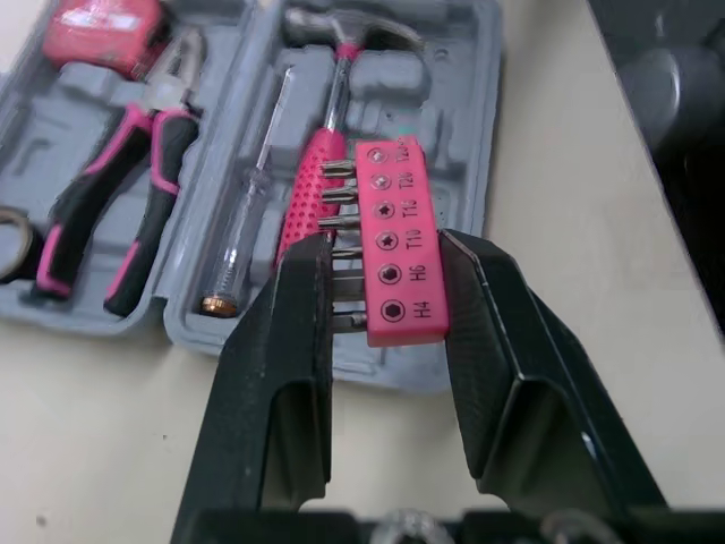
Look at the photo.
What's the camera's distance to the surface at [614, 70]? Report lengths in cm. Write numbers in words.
twenty-two centimetres
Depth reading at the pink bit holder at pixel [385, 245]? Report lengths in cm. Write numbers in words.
nine centimetres
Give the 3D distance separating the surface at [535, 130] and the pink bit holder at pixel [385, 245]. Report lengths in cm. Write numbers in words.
fifteen centimetres
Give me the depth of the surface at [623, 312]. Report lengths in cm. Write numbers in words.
eighteen centimetres
